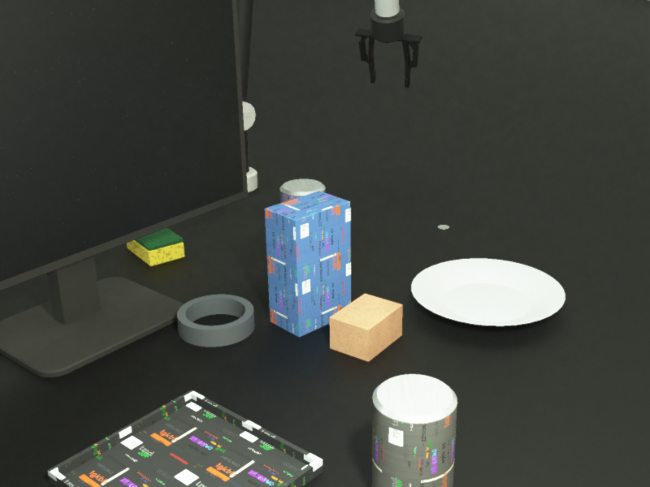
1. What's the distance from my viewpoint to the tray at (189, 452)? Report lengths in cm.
~84.1cm.
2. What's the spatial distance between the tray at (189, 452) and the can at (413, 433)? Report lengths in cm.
~25.3cm.
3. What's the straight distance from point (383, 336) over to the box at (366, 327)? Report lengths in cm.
~4.1cm.
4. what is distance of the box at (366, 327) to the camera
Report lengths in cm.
~98.5cm.
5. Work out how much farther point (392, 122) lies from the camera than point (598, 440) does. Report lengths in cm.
~113.9cm.
